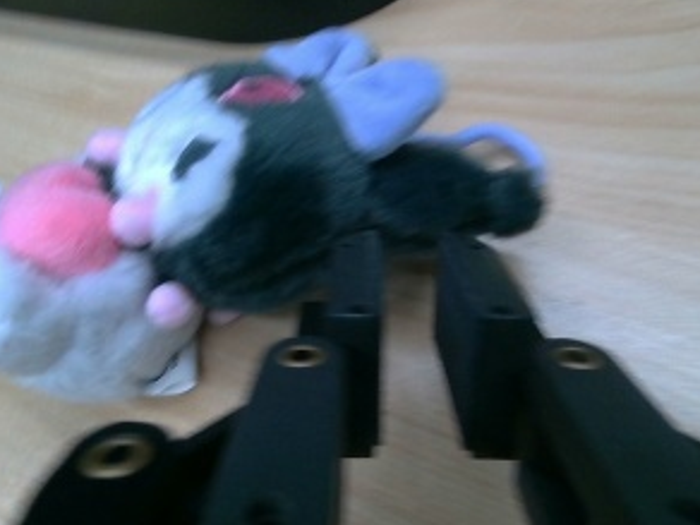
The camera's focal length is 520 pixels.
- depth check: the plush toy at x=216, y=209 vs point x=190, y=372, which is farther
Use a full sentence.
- Comparing how far the plush toy at x=216, y=209 and point x=190, y=372 are from the camera, the farther is point x=190, y=372.
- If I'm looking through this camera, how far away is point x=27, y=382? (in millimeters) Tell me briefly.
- The camera's distance to point x=27, y=382 comes out to 124 mm.
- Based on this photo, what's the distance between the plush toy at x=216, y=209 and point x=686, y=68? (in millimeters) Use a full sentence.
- The segment joining the plush toy at x=216, y=209 and point x=686, y=68 has a length of 148 mm.
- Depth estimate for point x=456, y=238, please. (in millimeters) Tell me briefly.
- In camera coordinates, point x=456, y=238 has a depth of 98 mm.
